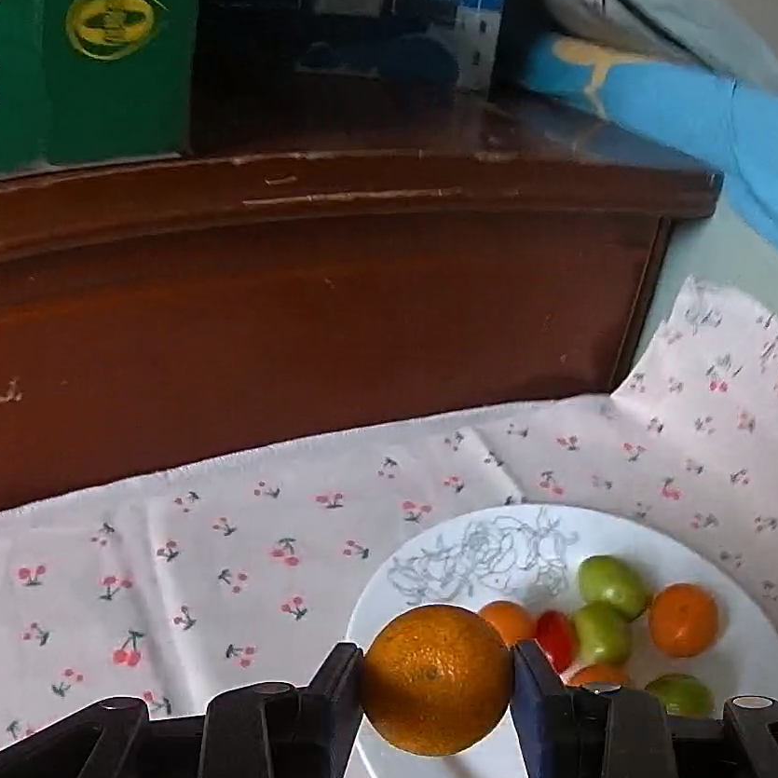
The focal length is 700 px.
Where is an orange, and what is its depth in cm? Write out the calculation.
Location: (437, 692)
Edges: (437, 605), (437, 757)
Size in the image = 757 - 605 = 152 px
True size: about 3.1 cm
Depth = focal length * true size / size in the image = 700 * 3.1 / 152 = 14.3 cm
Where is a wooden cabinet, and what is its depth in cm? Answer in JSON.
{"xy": [255, 294], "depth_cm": 30.3}
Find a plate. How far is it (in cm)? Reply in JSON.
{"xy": [768, 639], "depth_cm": 30.5}
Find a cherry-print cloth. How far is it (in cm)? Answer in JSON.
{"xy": [69, 593], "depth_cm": 27.9}
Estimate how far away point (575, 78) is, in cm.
45.9
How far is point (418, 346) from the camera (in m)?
0.372
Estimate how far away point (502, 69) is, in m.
0.520
